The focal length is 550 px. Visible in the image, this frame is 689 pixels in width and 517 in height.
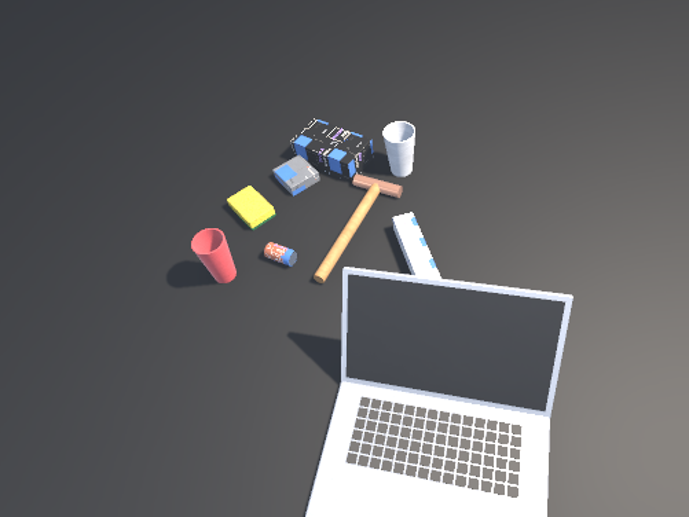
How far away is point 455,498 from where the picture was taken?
31.94 inches

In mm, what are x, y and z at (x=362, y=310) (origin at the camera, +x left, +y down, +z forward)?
(-30, 84, 887)

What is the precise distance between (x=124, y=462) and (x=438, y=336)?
566mm

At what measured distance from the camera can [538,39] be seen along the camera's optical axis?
1495 millimetres

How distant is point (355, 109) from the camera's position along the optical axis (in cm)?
141.4

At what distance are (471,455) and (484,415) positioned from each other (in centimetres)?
6.9

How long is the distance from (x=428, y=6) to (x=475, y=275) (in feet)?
3.324

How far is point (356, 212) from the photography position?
3.816ft

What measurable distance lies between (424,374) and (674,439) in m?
0.391

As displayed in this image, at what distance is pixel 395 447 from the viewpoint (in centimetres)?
86.7

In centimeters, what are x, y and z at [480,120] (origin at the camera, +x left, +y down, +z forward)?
(-33.3, -33.7, 132.5)

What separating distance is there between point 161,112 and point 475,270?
3.217ft

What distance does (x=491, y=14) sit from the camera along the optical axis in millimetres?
1598

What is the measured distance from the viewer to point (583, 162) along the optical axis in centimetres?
119.7

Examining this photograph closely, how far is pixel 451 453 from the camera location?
85.0 centimetres

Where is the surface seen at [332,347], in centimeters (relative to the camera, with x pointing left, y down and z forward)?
(2.2, 16.3, 100.6)

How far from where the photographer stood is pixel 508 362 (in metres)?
0.848

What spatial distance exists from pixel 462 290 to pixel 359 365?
8.89 inches
